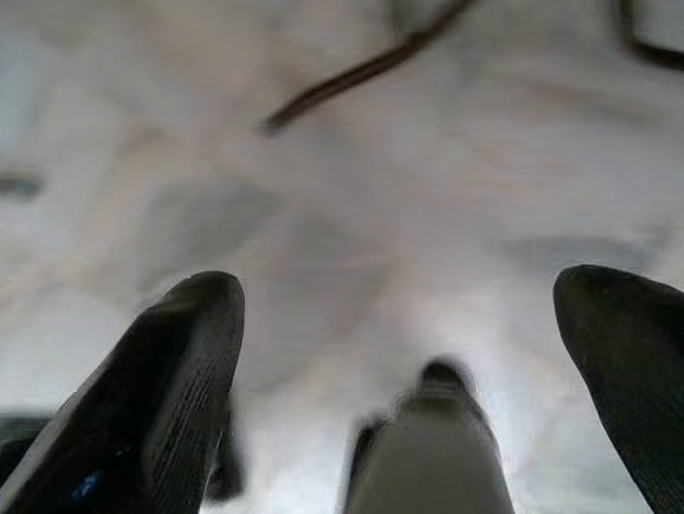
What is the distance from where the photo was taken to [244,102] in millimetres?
756

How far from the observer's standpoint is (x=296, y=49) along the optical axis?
758 mm

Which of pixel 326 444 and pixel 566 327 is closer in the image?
pixel 566 327

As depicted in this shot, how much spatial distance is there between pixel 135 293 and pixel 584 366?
73.0 centimetres

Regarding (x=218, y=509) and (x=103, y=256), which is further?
(x=103, y=256)

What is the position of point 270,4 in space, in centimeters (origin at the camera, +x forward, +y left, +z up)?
(77.5, 11.6, 41.1)

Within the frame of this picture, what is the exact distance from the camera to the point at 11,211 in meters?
0.771

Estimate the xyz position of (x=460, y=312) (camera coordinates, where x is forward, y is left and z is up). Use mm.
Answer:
(597, -148, -69)

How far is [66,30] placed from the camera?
0.805 meters

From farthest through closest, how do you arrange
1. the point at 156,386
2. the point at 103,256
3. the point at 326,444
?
the point at 103,256 > the point at 326,444 > the point at 156,386

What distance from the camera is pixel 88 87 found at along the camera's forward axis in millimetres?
786

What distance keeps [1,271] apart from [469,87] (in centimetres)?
78.5

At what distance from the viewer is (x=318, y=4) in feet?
2.512

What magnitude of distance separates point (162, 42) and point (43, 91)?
0.713 feet

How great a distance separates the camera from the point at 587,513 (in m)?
0.523

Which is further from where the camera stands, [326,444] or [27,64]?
[27,64]

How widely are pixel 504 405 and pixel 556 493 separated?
0.345ft

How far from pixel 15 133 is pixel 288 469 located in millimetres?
693

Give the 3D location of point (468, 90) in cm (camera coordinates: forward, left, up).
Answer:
(72.4, -19.2, 25.2)

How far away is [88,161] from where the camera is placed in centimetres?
77.1

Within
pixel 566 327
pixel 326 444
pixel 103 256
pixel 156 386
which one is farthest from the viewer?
pixel 103 256

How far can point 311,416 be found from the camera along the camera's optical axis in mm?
609

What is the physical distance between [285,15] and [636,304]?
2.654 feet
